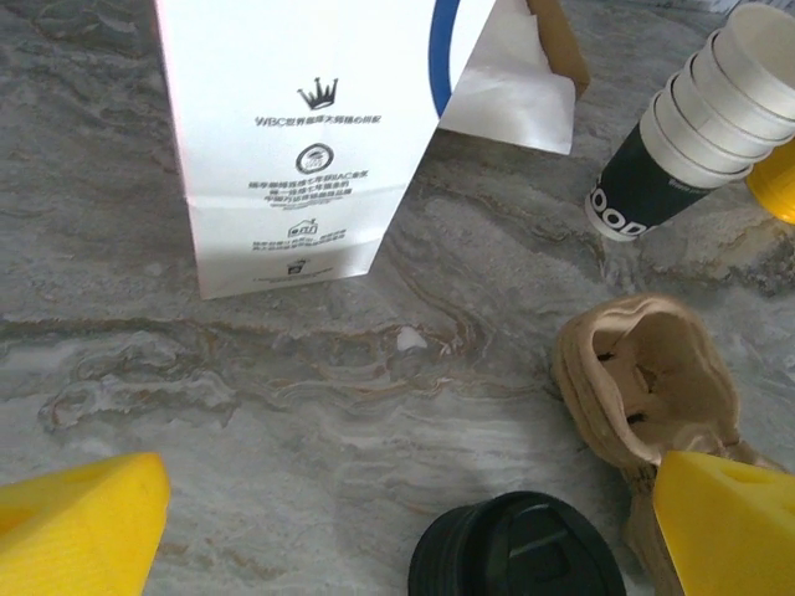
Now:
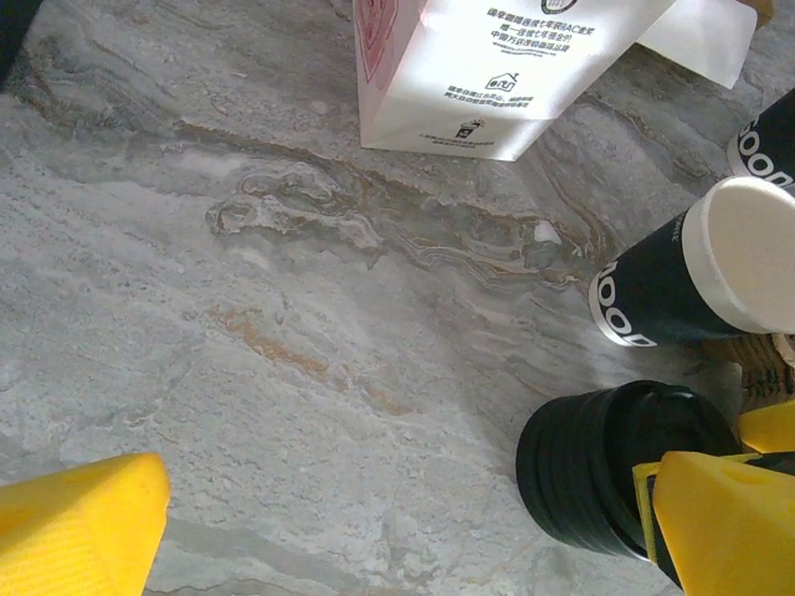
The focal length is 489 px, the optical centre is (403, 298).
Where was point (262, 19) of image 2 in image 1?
[86, 194]
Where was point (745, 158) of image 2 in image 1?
[599, 214]
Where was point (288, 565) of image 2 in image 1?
out of view
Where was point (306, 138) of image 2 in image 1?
[143, 305]
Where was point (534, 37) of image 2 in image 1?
[310, 192]
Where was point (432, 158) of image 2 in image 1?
[280, 292]
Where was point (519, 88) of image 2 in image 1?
[325, 228]
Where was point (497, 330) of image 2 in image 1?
[370, 457]
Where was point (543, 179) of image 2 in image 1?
[399, 284]
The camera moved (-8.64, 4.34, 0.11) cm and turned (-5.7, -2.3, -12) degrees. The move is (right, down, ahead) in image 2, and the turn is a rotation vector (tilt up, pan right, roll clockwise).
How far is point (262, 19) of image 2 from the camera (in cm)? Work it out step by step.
In image 1: (86, 194)
Lens distortion: small
With the camera's turn undone = (86, 194) rotated by (5.7, 2.3, 12) degrees = (137, 82)
Disparity in x = 137 - 262 = -125 px
Pixels from centre = 137 - 403 = -266 px
Depth = (focal length * move right - pixels from centre * move ahead) / disparity = (489 * (-8.64) - (-266) * 0.11) / (-125) = (-4224.96 - (-29.26)) / (-125) = -4195.7 / (-125) = 33.6 cm
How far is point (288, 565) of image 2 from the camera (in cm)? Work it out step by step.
In image 1: out of view, so can't triangulate
Depth by eye: about 24.4 cm
